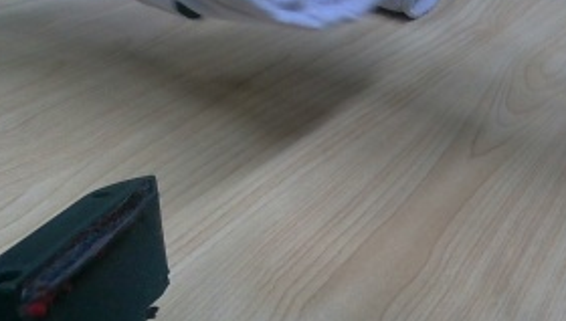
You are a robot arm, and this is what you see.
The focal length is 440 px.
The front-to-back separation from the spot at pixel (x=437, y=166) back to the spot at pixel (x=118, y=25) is 0.128 m.
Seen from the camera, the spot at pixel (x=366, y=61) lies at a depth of 0.265 m.
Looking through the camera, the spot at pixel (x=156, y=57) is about 0.277 m away.
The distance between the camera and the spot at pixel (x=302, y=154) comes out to 0.199 m.
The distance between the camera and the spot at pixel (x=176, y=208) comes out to 0.176 m.
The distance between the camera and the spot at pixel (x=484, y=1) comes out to 0.336 m.
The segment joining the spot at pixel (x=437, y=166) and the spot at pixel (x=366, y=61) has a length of 0.101 m.
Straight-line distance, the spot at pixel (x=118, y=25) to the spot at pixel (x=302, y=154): 0.188 m.
